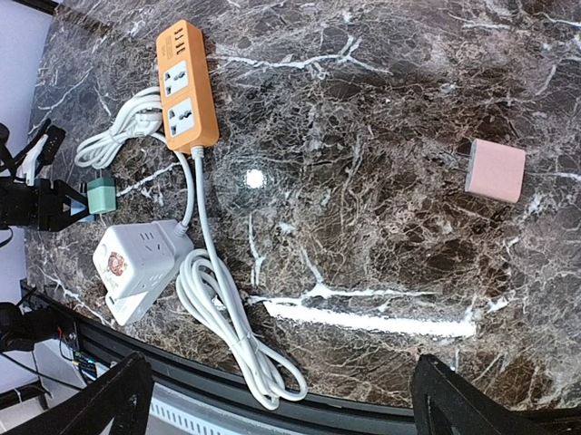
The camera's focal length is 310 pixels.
Measured from the camera, the pink plug located at (495, 170) is 7.6 inches away.
Measured from the camera, point (161, 241) is 11.8 inches away.
Measured from the camera, point (384, 223) is 10.0 inches away.
Measured from the camera, point (451, 333) is 9.1 inches away.
Measured from the camera, point (208, 246) is 11.7 inches away.
Measured from the camera, point (207, 105) is 11.9 inches away.
